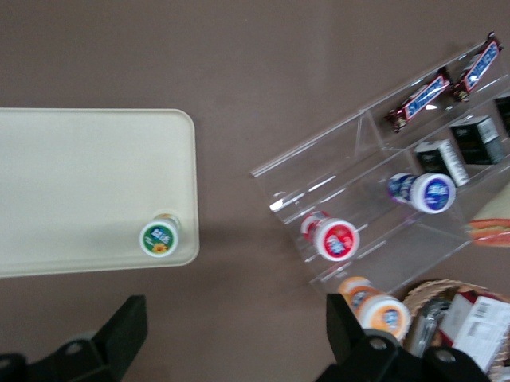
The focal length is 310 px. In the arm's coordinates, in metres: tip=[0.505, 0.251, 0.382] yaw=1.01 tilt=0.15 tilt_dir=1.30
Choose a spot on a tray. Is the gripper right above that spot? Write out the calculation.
Tray: at (89, 174)
Where the gripper would land: (223, 203)
Offset right in the image ≈ -0.216 m
Offset up in the image ≈ 0.057 m
Image right, in the arm's axes = (cos(yaw), sin(yaw)) = (cos(1.01), sin(1.01)) = (0.532, 0.847)
Image up, in the arm's axes = (-sin(yaw), cos(yaw)) = (-0.847, 0.532)
Move = offset right × image right + offset up × image up = -0.216 × (0.532, 0.847) + 0.057 × (-0.847, 0.532) = (-0.163, -0.153) m
New position = tip + move = (0.505, 0.251) + (-0.163, -0.153) = (0.342, 0.098) m
Distance to move = √((-0.163)² + (-0.153)²) = 0.224 m
Lined up (within 0.02 m)? 0.224 ≥ 0.02, so no
